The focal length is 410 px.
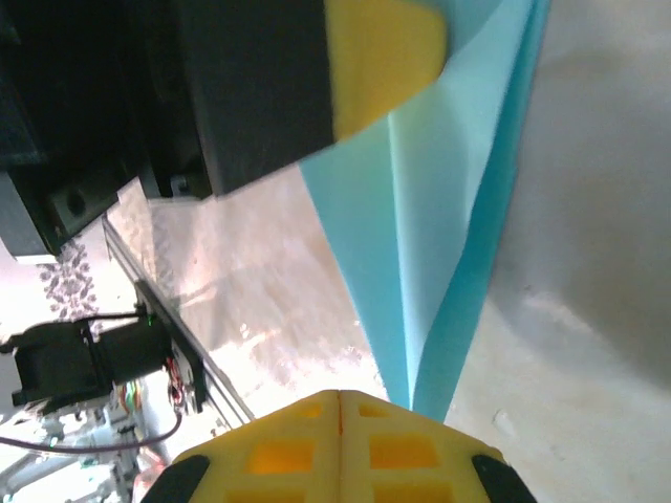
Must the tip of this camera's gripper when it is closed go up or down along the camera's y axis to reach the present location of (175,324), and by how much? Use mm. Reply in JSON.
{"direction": "down", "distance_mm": 37}

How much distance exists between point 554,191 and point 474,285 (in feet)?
0.115

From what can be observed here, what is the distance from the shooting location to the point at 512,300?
0.368 feet

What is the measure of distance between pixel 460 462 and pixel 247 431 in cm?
3.6

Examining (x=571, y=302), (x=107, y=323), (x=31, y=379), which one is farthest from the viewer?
(x=107, y=323)

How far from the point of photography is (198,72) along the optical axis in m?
0.087

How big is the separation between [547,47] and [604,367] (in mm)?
75

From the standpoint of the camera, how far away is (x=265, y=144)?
9.6cm

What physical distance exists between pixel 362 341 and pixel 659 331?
10.6cm

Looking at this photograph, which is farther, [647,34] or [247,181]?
[247,181]

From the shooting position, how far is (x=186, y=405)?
0.451m

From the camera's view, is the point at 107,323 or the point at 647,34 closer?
the point at 647,34

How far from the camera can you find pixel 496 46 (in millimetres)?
99

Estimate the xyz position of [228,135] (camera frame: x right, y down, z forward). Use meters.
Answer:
(-0.025, -0.028, 0.095)

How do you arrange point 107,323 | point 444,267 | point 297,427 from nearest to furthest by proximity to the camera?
point 297,427, point 444,267, point 107,323

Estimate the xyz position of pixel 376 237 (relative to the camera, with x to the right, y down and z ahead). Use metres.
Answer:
(0.015, -0.007, 0.150)

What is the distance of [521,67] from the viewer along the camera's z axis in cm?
9.5

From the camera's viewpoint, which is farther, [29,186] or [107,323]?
[107,323]

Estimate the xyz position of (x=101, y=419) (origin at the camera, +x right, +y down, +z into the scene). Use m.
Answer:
(-0.629, 0.439, 1.094)

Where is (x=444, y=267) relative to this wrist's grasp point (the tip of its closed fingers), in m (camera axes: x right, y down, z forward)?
(0.033, -0.032, 0.034)

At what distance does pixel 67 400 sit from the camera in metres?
0.372

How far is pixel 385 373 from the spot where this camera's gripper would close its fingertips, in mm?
72

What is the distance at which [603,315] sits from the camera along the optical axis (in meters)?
0.094

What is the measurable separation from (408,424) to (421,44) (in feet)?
0.282

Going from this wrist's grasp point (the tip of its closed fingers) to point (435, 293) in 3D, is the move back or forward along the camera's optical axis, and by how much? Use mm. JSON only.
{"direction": "forward", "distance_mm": 38}

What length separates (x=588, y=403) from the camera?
0.334 ft

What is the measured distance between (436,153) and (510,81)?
2.8cm
